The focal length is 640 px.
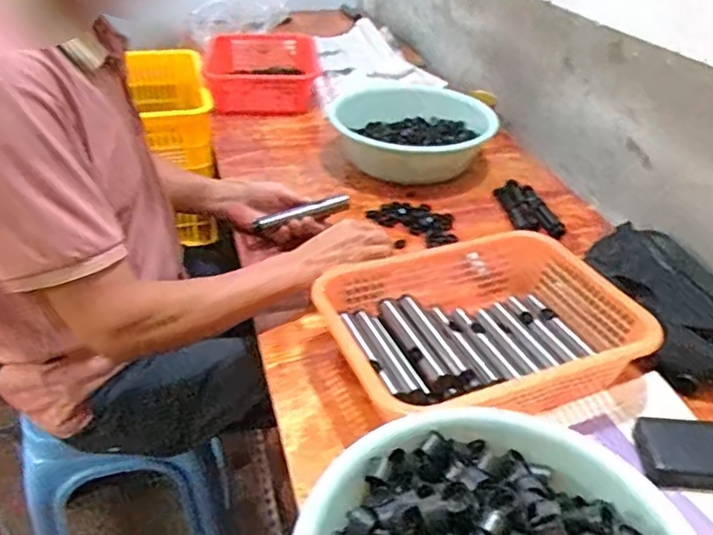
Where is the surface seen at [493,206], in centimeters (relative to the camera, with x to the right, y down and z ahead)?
(22.6, -10.0, 105.2)

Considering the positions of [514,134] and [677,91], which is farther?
[514,134]

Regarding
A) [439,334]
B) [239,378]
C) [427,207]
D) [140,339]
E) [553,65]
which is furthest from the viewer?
[553,65]

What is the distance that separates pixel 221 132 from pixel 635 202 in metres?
0.804

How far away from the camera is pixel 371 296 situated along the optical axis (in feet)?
2.631

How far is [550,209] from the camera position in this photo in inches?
42.87

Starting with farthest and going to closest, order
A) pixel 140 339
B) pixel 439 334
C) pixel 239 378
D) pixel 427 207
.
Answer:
pixel 427 207
pixel 239 378
pixel 439 334
pixel 140 339

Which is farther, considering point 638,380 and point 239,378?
point 239,378

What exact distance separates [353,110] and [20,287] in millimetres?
759

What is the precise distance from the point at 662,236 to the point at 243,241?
61.8 centimetres

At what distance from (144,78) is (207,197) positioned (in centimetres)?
68.6

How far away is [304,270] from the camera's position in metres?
0.812

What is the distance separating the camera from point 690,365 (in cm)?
73.1

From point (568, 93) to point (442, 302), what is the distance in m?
0.522

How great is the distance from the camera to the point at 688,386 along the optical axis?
730 millimetres

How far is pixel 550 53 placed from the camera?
3.822 ft

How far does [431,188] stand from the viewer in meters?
1.148

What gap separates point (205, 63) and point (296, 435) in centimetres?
126.0

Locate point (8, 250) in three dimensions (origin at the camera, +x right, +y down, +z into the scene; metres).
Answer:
(-0.347, -0.017, 0.633)

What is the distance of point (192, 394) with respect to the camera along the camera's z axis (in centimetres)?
86.4

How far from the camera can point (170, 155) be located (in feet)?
4.448

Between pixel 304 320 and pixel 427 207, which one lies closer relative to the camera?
pixel 304 320

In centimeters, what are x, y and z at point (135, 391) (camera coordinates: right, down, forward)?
(-29.5, 16.5, 84.8)
